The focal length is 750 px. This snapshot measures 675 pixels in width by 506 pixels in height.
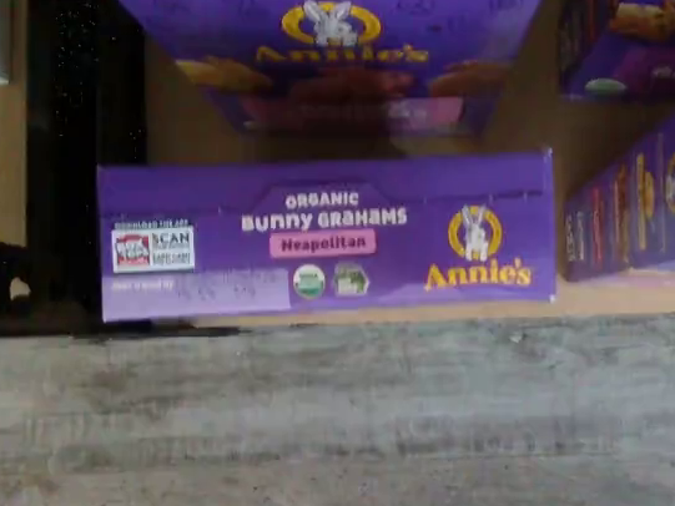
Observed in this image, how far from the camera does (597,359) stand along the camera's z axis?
18.64 inches

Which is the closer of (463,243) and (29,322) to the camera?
(463,243)

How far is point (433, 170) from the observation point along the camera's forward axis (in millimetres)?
222

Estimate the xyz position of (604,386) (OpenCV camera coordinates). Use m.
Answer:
(0.170, 0.085, 0.471)

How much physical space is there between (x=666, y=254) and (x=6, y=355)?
0.44 m

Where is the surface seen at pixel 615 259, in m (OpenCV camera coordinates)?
(0.115, 0.003, 0.308)

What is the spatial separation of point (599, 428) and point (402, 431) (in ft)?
0.41

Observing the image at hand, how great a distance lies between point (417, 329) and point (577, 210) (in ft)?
0.49

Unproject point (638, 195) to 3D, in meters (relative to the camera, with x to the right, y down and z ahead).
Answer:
(0.111, -0.021, 0.275)

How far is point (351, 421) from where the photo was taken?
1.600 ft

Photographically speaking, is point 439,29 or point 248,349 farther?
point 248,349

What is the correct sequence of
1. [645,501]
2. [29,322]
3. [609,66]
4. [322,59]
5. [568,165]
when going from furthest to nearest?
[645,501] > [568,165] > [609,66] > [322,59] > [29,322]

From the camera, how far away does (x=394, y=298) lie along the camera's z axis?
0.22 metres

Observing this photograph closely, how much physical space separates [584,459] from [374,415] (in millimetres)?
135

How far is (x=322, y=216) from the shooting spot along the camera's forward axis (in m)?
0.22

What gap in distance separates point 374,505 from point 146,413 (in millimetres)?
162

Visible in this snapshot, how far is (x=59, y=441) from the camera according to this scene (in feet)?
1.67

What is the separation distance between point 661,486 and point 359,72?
0.33m

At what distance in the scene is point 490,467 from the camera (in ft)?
1.55

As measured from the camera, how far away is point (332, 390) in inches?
19.35

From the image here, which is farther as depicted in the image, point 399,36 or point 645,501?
point 645,501

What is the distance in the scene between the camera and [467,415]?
47.9 cm

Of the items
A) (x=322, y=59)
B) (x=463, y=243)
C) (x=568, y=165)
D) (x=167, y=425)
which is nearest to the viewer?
(x=463, y=243)
